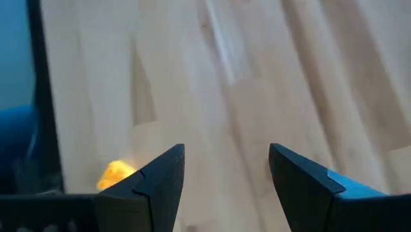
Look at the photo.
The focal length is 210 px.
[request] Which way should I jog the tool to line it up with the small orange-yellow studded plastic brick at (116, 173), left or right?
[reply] left
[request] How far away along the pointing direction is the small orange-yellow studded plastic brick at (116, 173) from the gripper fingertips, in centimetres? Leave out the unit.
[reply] 9.5
